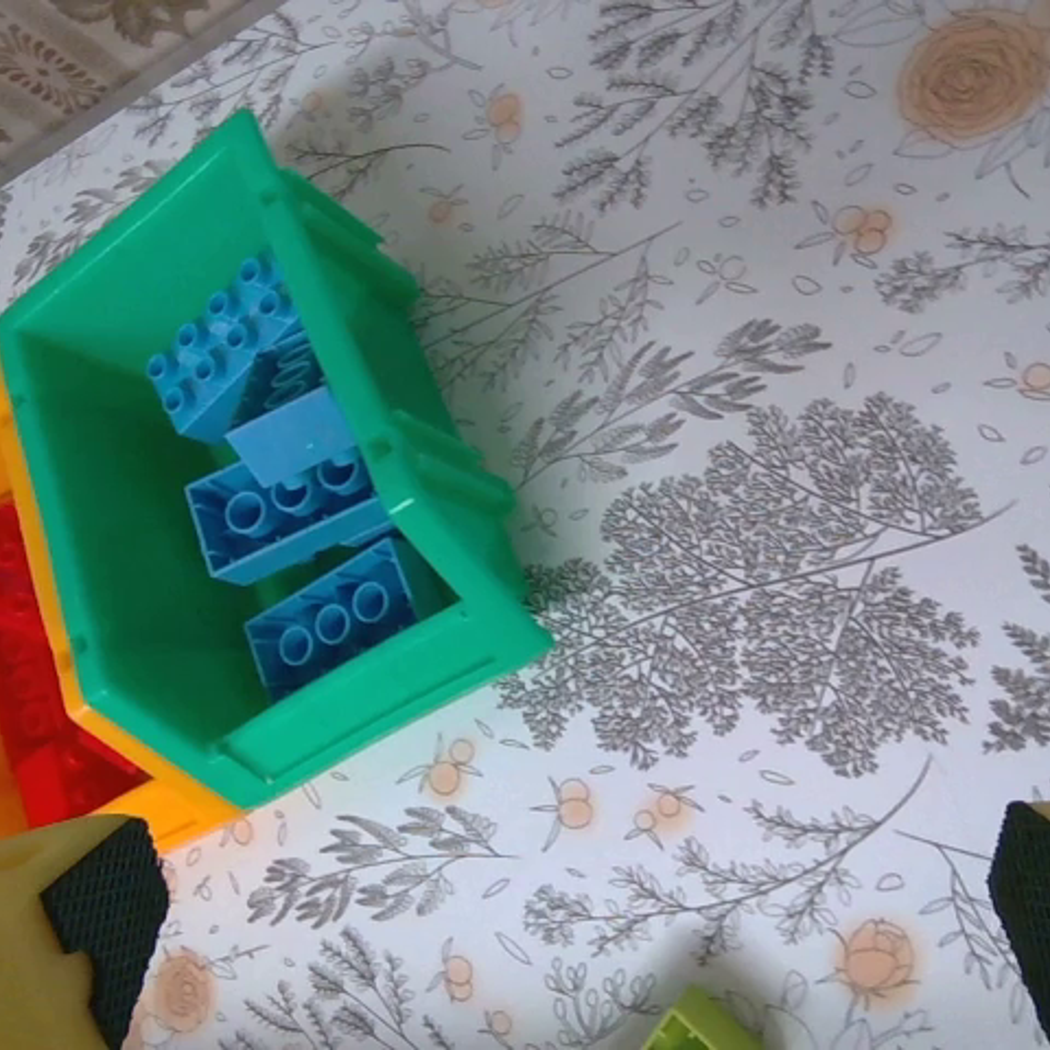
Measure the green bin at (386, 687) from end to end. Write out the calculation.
Physical size ≈ 18.2 cm
Endpoints: (114, 220), (358, 746)
Size in the image = √((358 - 114)² + (746 - 220)²) = 580 px
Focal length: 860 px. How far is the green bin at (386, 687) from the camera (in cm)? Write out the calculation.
Depth = focal length × physical size / size in the image = 860 × 18.2 / 580 = 27.0 cm
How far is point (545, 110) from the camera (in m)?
0.305
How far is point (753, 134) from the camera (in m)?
0.272
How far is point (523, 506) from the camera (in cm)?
28.7
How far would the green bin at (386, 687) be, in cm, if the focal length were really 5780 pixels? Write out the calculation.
Depth = focal length × physical size / size in the image = 5780 × 18.2 / 580 = 181.4 cm
